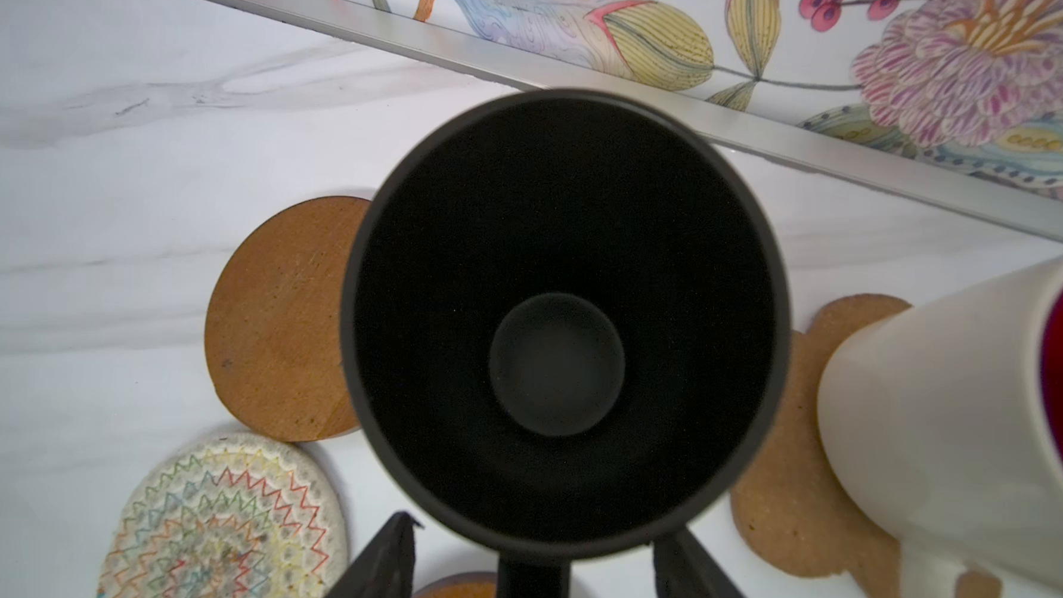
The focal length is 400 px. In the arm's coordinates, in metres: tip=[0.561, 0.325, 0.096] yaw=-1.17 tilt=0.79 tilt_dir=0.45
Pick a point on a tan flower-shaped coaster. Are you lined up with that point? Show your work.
Tan flower-shaped coaster: at (788, 462)
Going straight down, the gripper lands at: (533, 539)
Error right in the picture ≈ 0.100 m
Error up in the picture ≈ 0.016 m
Picture right, in the arm's axes = (cos(yaw), sin(yaw)) = (cos(-1.17), sin(-1.17)) = (0.390, -0.921)
Picture up, in the arm's axes = (-sin(yaw), cos(yaw)) = (0.921, 0.390)
Move = error right * picture right + error up * picture up = 0.100 * (0.390, -0.921) + 0.016 * (0.921, 0.390) = (0.054, -0.086) m
New position = tip + move = (0.561, 0.325) + (0.054, -0.086) = (0.615, 0.239) m
Distance to move = sqrt(0.054^2 + (-0.086)^2) = 0.102 m
Lined up (within 0.02 m)? 0.102 >= 0.02, so no
